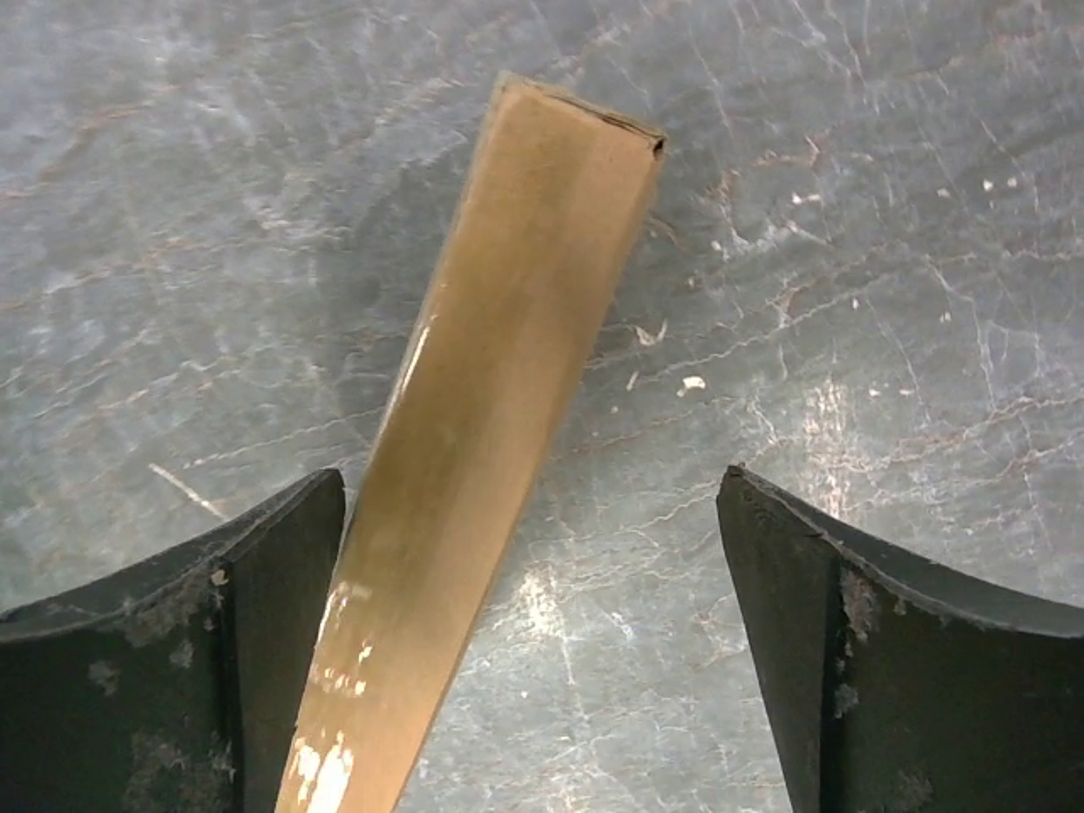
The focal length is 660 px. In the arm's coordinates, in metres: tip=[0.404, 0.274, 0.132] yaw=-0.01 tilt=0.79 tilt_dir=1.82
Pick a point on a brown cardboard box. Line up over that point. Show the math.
Brown cardboard box: at (559, 190)
Going straight down, the gripper lands at: (529, 488)
Offset right in the image: about 0.011 m
Offset up in the image: about 0.061 m
Image right, in the arm's axes = (cos(yaw), sin(yaw)) = (cos(-0.01), sin(-0.01)) = (1.000, -0.010)
Image up, in the arm's axes = (-sin(yaw), cos(yaw)) = (0.010, 1.000)
Move = offset right * image right + offset up * image up = 0.011 * (1.000, -0.010) + 0.061 * (0.010, 1.000) = (0.012, 0.061) m
Target = tip + move = (0.404, 0.274) + (0.012, 0.061) = (0.416, 0.335) m
Distance to move = sqrt(0.012^2 + 0.061^2) = 0.062 m
Lined up before moving (within 0.02 m)? 0.062 >= 0.02, so no
